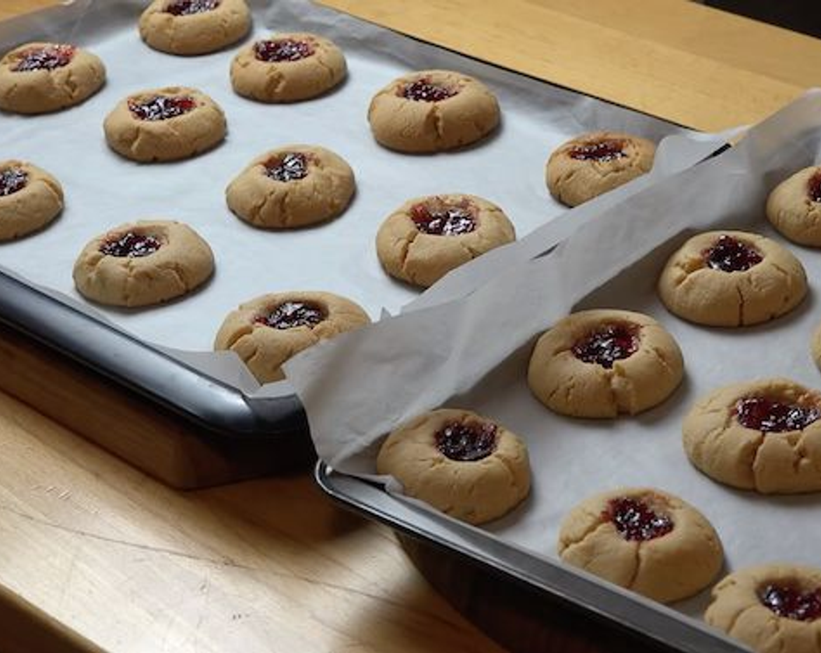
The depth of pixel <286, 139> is 37.8 inches.
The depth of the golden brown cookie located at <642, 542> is 27.0 inches.
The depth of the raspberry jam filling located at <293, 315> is 31.9 inches.
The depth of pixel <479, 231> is 33.9 inches.
